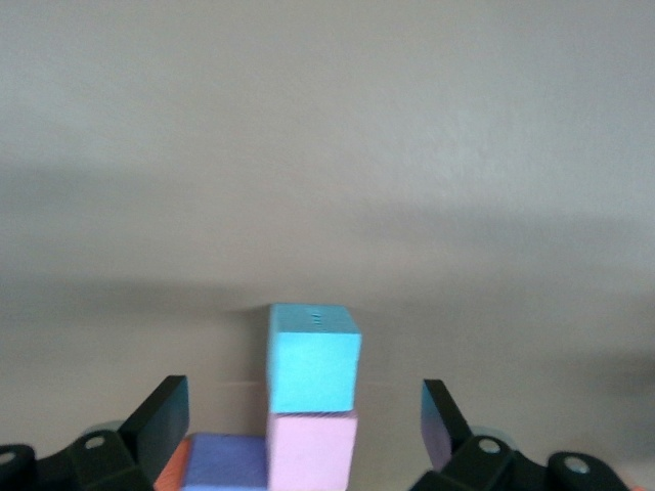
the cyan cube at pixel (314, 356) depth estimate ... 261 mm
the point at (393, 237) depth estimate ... 328 mm
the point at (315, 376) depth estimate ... 264 mm
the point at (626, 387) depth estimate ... 409 mm
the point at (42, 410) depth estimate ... 307 mm
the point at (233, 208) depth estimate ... 300 mm
